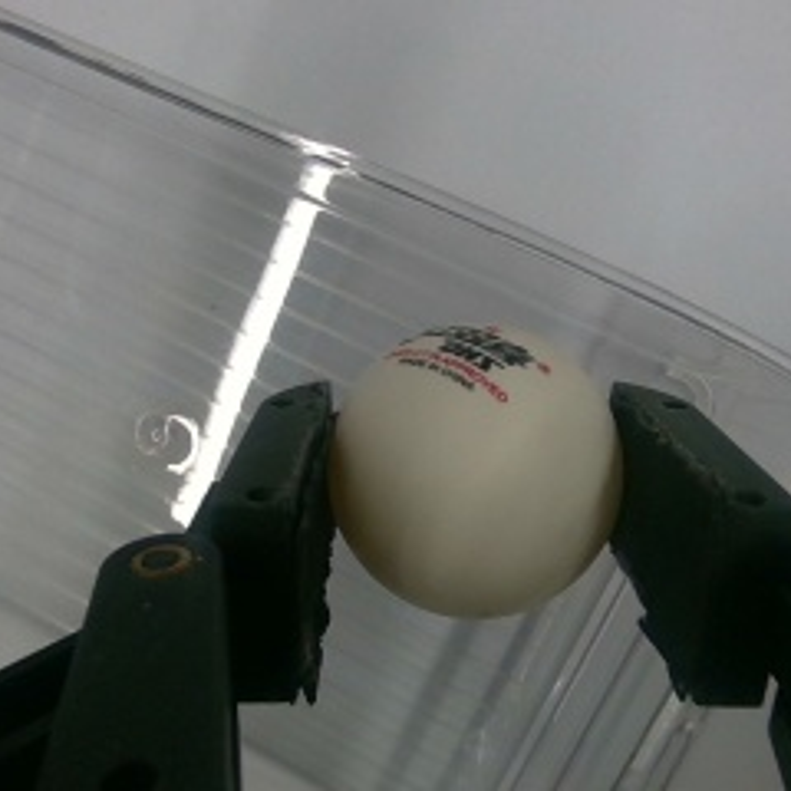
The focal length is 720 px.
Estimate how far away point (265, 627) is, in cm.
7.1
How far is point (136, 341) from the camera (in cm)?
20.3
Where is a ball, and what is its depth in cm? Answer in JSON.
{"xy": [476, 476], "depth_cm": 7.2}
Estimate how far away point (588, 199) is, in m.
0.178
